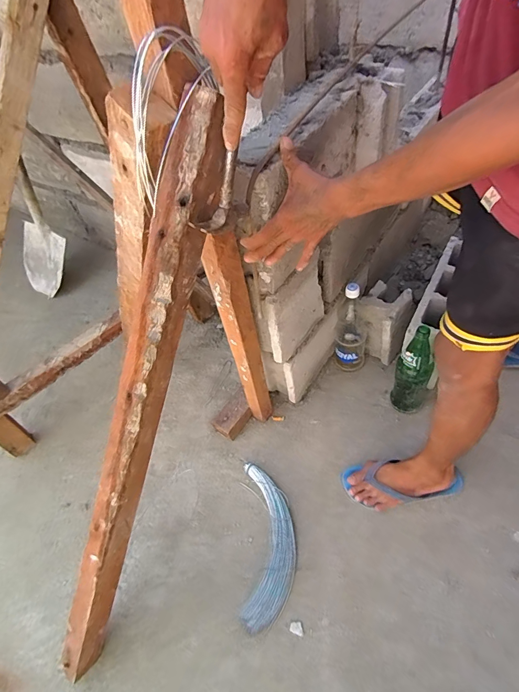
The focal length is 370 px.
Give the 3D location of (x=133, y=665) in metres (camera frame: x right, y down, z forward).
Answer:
(-0.245, 0.624, 0.723)

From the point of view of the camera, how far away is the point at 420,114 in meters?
0.986

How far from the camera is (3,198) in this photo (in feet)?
2.244

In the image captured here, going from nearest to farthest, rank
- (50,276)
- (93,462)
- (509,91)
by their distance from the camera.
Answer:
(509,91) < (93,462) < (50,276)

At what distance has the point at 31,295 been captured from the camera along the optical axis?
154.1 centimetres

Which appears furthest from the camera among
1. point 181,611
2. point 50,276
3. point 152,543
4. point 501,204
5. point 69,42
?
point 50,276

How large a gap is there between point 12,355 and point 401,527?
1.303 m

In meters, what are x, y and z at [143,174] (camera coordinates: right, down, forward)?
(-0.127, -0.188, 0.406)

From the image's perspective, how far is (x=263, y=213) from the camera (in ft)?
1.729

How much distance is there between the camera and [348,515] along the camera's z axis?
2.719ft

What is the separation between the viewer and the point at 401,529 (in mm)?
805

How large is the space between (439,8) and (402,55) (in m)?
0.151

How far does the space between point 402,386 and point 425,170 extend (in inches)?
24.72

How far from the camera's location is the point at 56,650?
2.477 feet

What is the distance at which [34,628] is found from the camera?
785mm

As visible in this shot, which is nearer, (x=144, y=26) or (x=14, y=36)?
(x=144, y=26)

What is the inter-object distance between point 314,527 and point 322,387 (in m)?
0.359

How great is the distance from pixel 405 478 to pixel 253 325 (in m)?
0.486

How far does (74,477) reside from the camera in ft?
3.210

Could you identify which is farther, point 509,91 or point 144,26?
point 144,26

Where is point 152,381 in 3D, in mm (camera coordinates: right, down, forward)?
(-142, 48, 491)

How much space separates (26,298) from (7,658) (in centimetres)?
121.9

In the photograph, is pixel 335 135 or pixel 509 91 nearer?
pixel 509 91
